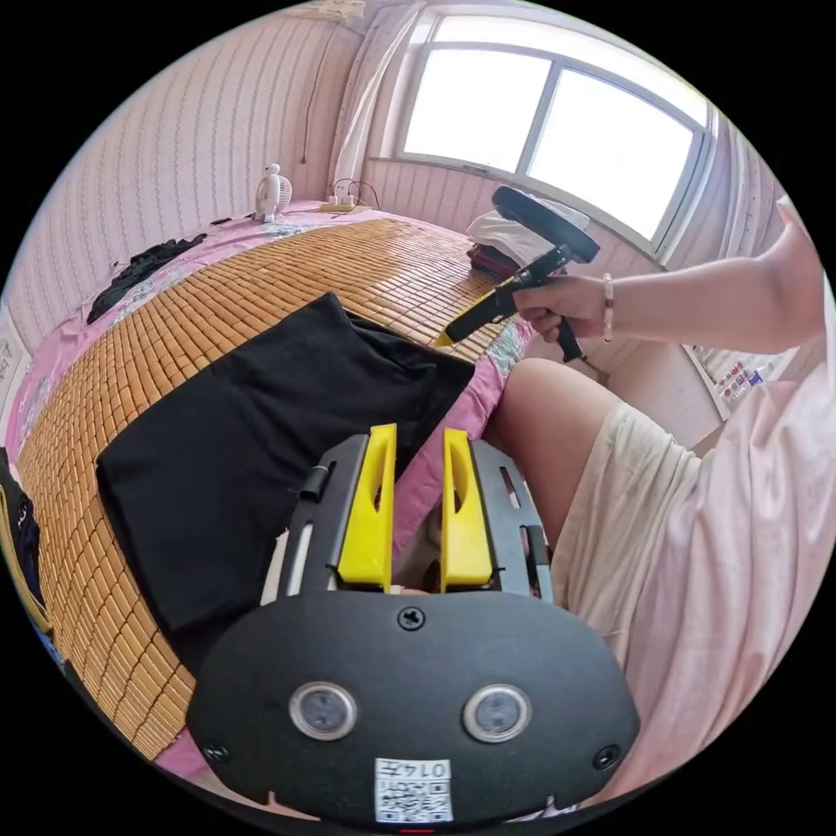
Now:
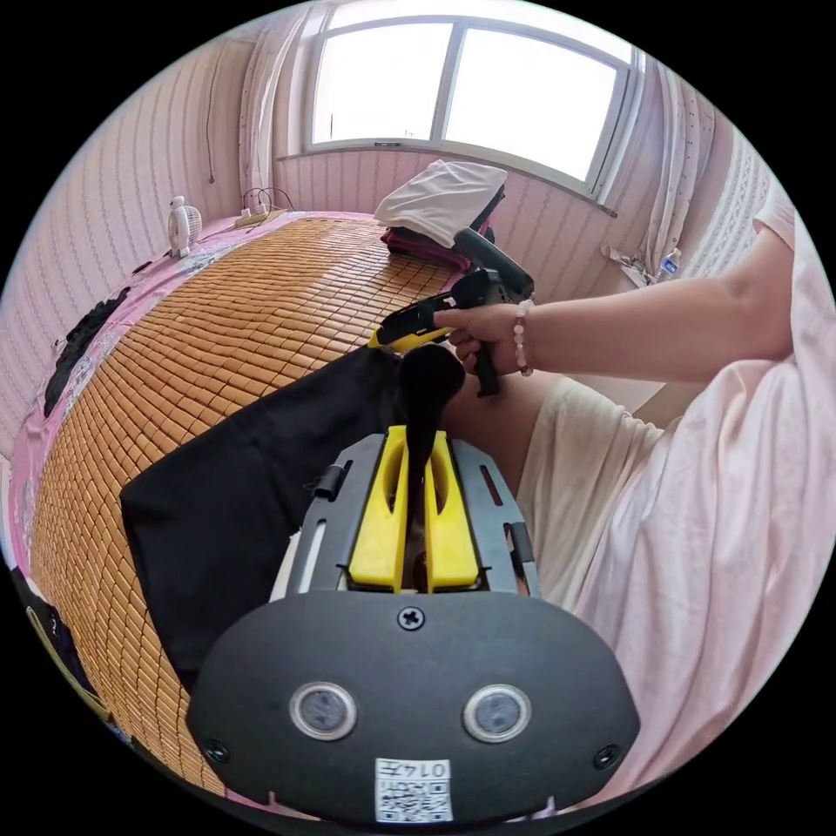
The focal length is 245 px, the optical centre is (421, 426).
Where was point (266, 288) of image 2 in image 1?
[355, 267]
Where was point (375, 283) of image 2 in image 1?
[460, 289]
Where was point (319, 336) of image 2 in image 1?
[408, 319]
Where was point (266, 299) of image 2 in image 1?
[355, 275]
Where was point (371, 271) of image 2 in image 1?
[454, 278]
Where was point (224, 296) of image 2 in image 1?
[312, 263]
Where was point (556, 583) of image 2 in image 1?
[612, 568]
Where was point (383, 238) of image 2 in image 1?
[469, 252]
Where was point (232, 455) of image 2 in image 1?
[311, 395]
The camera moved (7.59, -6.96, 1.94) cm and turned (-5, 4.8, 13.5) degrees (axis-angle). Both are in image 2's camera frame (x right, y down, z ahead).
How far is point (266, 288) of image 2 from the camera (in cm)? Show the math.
Match in image 1: (355, 267)
Lens distortion: too large to triangulate
Depth by eye: about 51.7 cm
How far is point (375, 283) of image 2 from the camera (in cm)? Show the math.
Match in image 1: (460, 289)
Lens distortion: too large to triangulate
Depth by eye: about 55.5 cm
